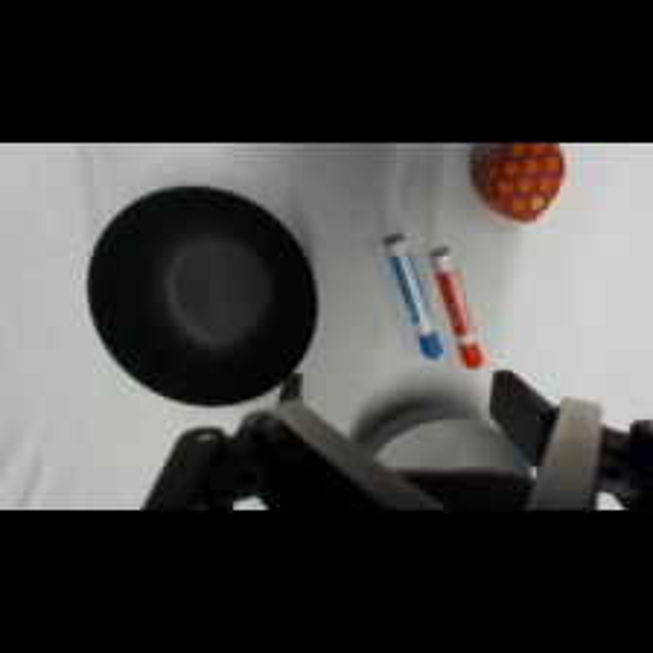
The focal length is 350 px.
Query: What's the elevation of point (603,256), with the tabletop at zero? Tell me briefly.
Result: Point (603,256) is 0.0 centimetres above the tabletop.
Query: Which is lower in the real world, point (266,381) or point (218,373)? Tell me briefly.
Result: Of point (266,381) and point (218,373), point (218,373) is lower.
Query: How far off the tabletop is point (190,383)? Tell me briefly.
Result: Relative to the tabletop, the height of point (190,383) is 4.0 centimetres.
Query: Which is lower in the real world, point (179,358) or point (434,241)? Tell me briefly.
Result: Of point (179,358) and point (434,241), point (434,241) is lower.
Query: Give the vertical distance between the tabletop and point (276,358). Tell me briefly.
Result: Measured up from the tabletop, point (276,358) is at 3.5 centimetres.
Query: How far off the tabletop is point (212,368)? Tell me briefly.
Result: Measured up from the tabletop, point (212,368) is at 2.0 centimetres.
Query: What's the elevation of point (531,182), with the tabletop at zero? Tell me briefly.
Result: Measured up from the tabletop, point (531,182) is at 5.5 centimetres.
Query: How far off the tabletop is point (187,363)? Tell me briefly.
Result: Relative to the tabletop, the height of point (187,363) is 2.3 centimetres.
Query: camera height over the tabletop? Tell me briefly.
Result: The lens's height over the tabletop is 33.1 centimetres.
